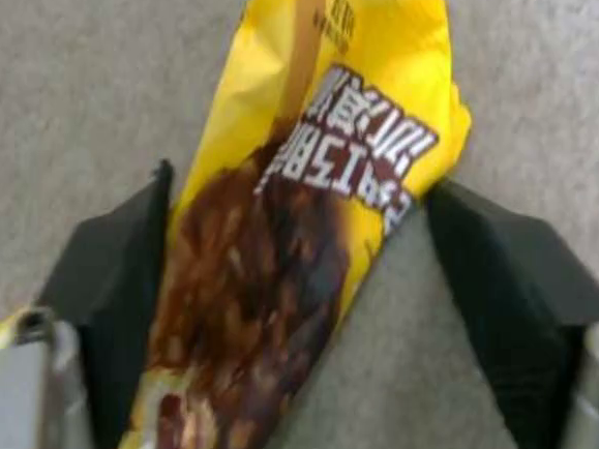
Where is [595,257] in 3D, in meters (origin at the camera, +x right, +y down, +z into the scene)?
(0.067, 0.006, 0.119)

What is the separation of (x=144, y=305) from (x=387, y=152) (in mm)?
63

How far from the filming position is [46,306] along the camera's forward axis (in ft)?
0.270

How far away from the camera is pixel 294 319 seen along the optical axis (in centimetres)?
11.9

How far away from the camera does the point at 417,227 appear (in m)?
0.132

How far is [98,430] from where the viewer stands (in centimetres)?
8.5

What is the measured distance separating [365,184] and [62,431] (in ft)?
0.258

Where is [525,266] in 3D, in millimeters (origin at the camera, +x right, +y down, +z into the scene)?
(40, 6, 92)

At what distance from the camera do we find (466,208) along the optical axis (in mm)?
108

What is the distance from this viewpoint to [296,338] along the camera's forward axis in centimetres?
11.9

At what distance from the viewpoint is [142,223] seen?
10.4cm

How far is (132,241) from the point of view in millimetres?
99

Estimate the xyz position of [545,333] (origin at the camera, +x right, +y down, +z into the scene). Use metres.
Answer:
(0.040, 0.013, 0.084)

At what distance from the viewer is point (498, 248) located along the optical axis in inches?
3.81

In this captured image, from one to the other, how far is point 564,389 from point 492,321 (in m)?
0.018
